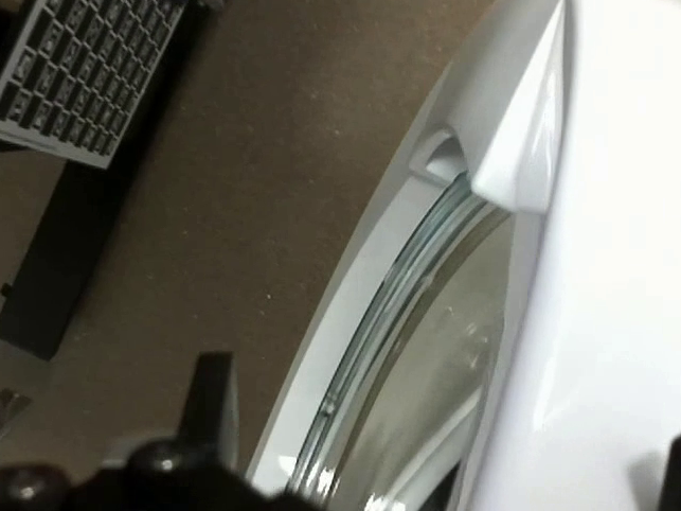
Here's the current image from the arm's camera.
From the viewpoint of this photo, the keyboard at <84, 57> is 43.6 cm away.
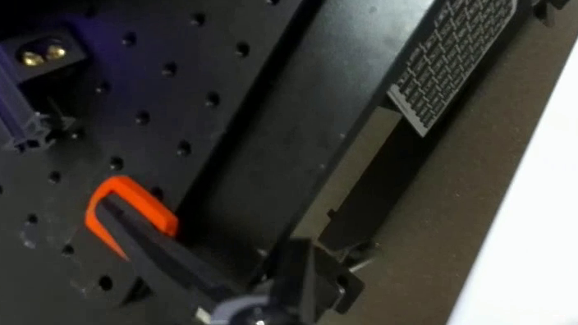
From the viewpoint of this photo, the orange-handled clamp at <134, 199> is 25.2 cm away.
